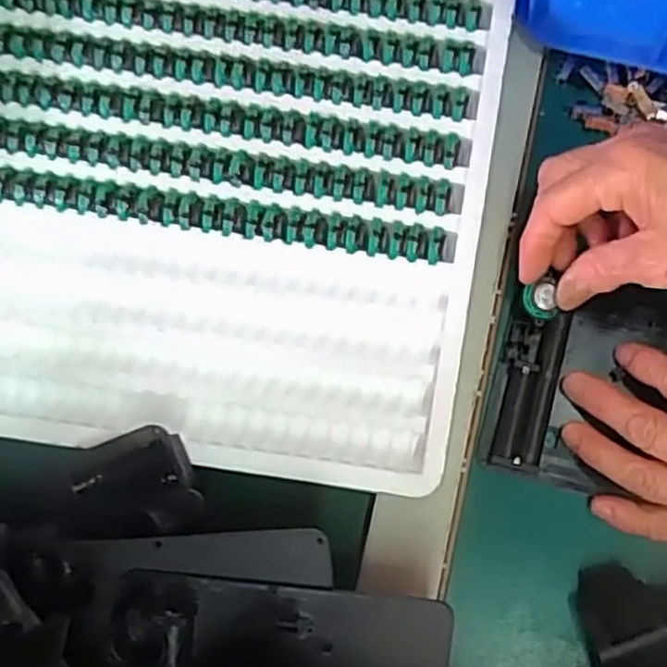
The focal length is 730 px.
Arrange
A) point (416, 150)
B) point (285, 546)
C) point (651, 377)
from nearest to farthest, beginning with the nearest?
point (285, 546)
point (651, 377)
point (416, 150)

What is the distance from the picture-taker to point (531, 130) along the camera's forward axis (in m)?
0.395

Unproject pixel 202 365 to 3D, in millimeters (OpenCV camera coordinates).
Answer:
(-62, 17, 379)

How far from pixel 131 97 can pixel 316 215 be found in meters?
0.112

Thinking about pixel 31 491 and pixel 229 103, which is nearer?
pixel 31 491

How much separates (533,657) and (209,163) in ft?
0.947

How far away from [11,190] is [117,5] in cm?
11.1

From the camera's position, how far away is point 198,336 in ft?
1.222

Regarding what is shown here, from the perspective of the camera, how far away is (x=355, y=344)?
14.50 inches

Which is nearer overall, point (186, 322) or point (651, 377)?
point (651, 377)

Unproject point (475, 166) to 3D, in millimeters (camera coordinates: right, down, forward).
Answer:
(72, -83, 366)

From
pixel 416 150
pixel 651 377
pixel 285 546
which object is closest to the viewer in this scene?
pixel 285 546

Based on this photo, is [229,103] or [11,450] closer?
[11,450]

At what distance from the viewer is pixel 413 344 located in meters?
0.362

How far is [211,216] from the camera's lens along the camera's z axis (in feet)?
1.247

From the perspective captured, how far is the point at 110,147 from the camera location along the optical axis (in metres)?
0.399

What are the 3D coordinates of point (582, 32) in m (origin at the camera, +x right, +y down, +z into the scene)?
(0.134, -0.160, 0.389)

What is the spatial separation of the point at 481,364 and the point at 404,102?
13.8cm

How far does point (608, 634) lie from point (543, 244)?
0.592ft

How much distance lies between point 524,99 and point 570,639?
28.5cm

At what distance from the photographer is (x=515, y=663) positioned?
1.078 ft

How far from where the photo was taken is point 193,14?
41.3cm

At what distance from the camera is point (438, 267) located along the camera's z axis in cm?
35.7
